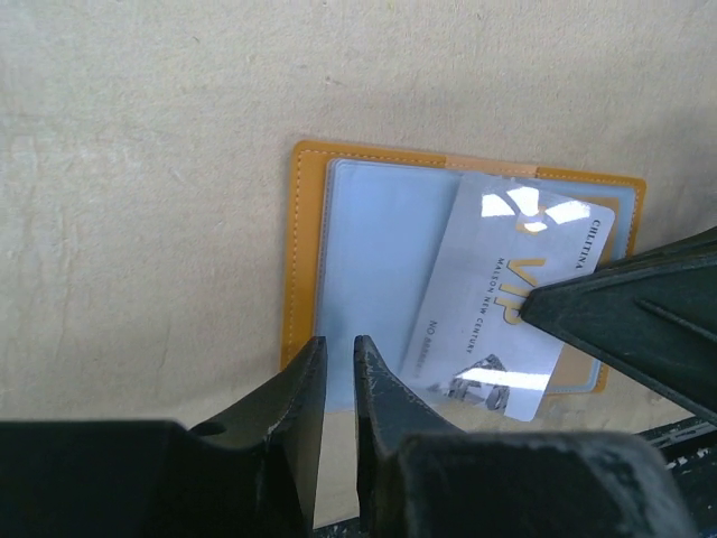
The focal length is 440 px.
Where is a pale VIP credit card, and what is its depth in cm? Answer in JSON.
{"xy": [517, 238], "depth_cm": 17.3}
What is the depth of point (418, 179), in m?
0.161
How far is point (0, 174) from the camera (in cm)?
12.9
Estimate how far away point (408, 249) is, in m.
0.164
